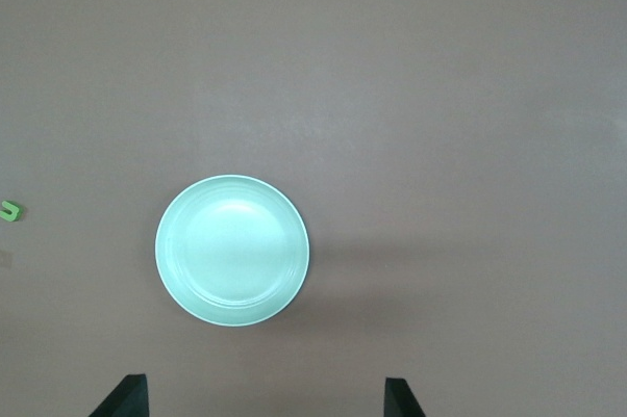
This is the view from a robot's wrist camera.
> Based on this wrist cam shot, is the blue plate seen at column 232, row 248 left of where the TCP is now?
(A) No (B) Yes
B
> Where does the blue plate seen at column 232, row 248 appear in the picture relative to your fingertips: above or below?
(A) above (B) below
A
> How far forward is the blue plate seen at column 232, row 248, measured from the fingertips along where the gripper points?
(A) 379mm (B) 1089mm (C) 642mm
A
